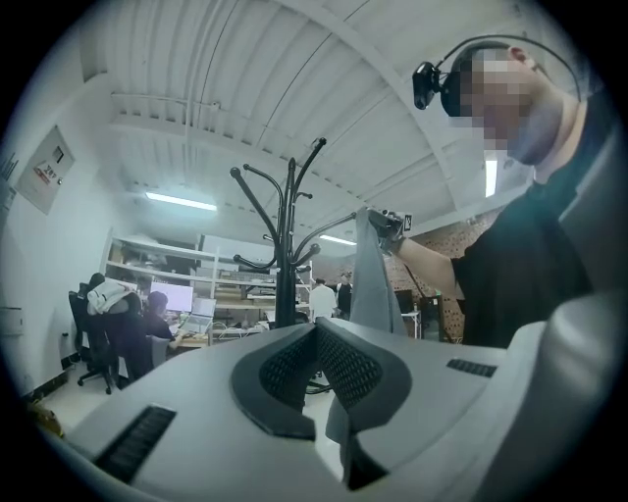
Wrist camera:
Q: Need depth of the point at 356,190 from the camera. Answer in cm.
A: 237.4cm.
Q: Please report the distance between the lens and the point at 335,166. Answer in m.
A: 1.869m.
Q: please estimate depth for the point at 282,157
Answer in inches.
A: 67.2in.
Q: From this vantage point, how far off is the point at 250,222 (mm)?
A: 3090mm.
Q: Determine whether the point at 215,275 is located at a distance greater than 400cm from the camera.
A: No.
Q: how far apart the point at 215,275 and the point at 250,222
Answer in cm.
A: 143.8cm.
